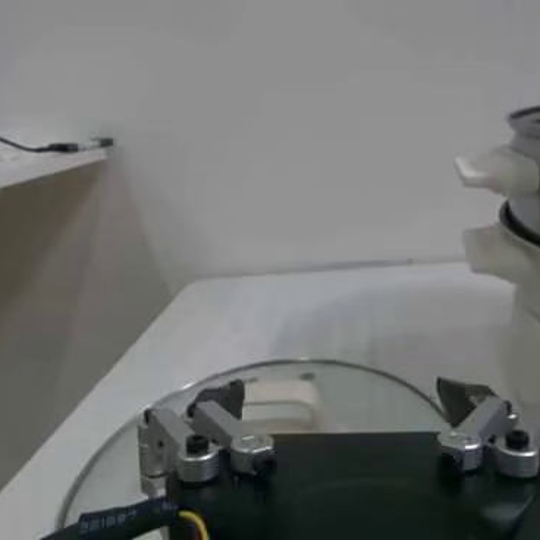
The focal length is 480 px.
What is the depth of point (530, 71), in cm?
60.3
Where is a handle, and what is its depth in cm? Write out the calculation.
Pixel: (504, 170)
Opposite edges: (463, 183), (535, 165)
Span in pixels = sqrt((535 - 463)^2 + (183 - 165)^2) = 74 px
Physical span: about 4.4 cm
Distance = focal length * physical span / span in pixels = 480 * 4.4 / 74 = 28.5 cm
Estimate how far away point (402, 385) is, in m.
0.417
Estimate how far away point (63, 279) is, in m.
0.756
